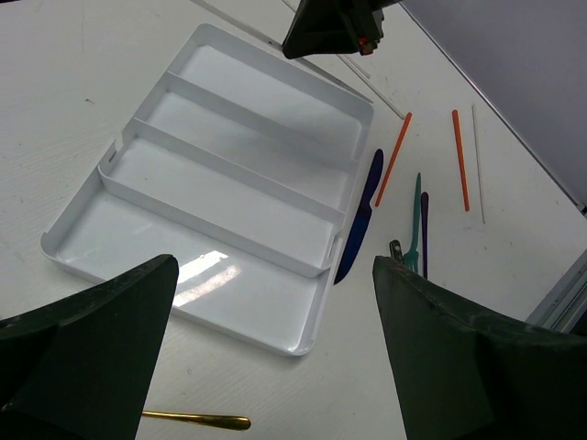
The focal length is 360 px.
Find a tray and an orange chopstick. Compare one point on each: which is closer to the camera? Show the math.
Tray: pixel (229, 178), depth ≈ 43.1 cm
Orange chopstick: pixel (408, 116), depth ≈ 56.6 cm
Depths: 43.1 < 56.6
Closer: tray
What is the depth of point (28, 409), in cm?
6.8
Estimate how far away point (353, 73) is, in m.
0.57
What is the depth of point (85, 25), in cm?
45.9
